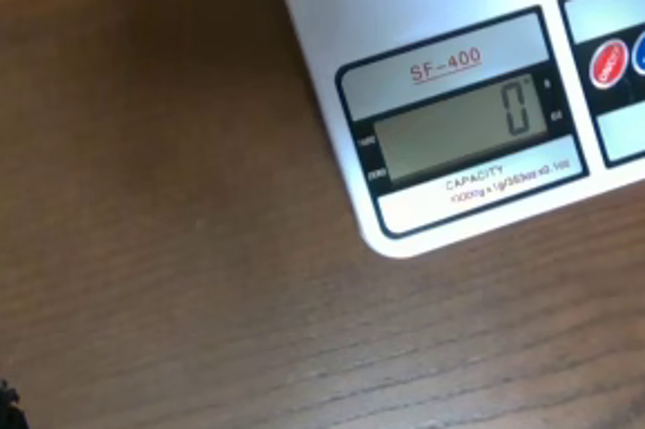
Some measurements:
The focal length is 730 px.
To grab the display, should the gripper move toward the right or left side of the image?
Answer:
right
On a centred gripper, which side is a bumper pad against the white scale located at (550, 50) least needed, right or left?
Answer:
left
